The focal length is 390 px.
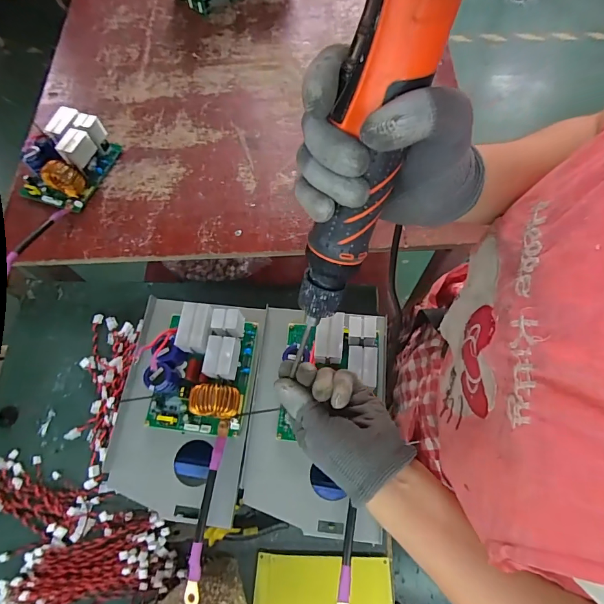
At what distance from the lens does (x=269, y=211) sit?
2.100 ft

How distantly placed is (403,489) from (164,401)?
32.7cm

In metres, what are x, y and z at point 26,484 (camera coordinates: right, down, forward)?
(-0.390, 0.258, 0.552)

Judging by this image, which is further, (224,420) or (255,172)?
(255,172)

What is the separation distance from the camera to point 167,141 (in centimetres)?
70.4

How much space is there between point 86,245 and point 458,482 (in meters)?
0.61

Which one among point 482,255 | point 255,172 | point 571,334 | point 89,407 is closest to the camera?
point 571,334

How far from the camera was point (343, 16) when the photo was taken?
2.659 ft

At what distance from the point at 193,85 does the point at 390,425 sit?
2.404 ft

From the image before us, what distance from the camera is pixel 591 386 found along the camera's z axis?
0.580ft

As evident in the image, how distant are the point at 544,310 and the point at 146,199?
2.030 ft

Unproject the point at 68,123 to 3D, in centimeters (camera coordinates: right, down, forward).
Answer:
(-37.6, -28.8, 62.9)

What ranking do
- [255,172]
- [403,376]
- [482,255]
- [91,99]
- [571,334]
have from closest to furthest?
[571,334], [482,255], [403,376], [255,172], [91,99]

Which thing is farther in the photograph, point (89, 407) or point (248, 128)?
point (248, 128)

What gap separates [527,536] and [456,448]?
3.72 inches

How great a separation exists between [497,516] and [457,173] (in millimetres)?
195

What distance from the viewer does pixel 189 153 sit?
0.69 meters

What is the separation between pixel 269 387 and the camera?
0.51 metres

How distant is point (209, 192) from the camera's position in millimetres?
655

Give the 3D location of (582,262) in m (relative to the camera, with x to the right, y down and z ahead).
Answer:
(0.141, -0.020, 0.197)

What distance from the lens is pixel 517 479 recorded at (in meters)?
0.20

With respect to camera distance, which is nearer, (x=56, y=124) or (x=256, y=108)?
(x=56, y=124)

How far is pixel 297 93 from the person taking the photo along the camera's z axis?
0.72m
